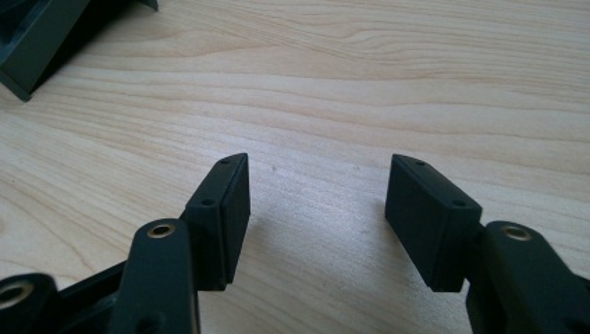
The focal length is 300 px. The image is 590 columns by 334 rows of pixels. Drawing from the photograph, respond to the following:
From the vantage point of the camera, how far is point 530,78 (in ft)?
0.464

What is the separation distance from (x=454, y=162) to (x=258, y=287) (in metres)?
0.091

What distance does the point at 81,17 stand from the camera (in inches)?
7.69

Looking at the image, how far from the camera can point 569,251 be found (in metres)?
0.103

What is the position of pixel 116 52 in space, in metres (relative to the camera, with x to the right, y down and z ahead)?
(-0.104, -0.067, 0.174)

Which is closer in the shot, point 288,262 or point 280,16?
point 288,262

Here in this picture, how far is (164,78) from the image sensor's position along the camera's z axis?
160 mm

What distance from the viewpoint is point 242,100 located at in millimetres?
148

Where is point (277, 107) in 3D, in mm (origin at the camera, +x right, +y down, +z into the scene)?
(-8, -28, 144)

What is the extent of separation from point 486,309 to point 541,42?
15.6 cm

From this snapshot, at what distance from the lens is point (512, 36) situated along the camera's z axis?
0.156 m

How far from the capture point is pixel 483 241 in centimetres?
6.6

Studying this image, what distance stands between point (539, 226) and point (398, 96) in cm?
7.5

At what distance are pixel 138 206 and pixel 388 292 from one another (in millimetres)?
102

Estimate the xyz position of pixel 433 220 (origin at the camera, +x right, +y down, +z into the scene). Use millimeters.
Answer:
(33, 13, 73)

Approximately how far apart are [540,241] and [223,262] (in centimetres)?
6.9

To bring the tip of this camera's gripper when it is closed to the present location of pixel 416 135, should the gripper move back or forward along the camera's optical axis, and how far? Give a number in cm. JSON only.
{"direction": "forward", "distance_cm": 1.8}

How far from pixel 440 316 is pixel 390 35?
13.8 centimetres

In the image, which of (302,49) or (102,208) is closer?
(102,208)

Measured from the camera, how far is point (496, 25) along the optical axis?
0.162 meters

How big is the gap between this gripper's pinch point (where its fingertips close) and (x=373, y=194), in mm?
24

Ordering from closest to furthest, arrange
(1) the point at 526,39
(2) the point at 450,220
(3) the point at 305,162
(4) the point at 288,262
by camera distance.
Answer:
(2) the point at 450,220 < (4) the point at 288,262 < (3) the point at 305,162 < (1) the point at 526,39

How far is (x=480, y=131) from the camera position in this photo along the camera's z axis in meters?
0.129

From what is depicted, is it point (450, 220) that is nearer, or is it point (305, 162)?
point (450, 220)

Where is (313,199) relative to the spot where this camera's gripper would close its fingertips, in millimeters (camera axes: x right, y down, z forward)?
(-1, 6, 7)

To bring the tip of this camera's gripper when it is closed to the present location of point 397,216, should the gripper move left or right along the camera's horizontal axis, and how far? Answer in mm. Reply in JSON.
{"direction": "right", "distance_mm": 22}

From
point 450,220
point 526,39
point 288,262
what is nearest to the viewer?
point 450,220
